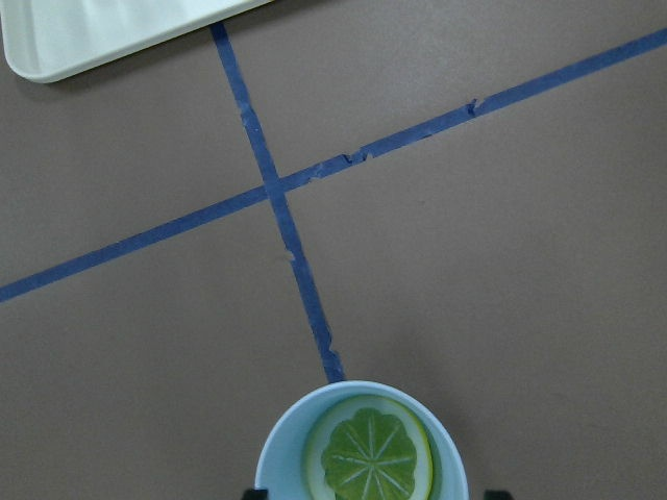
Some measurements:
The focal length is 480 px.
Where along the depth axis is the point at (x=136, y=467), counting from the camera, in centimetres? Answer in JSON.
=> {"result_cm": 27.1}
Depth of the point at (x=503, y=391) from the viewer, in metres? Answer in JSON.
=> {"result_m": 0.251}
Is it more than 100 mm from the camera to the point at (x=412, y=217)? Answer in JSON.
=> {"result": true}
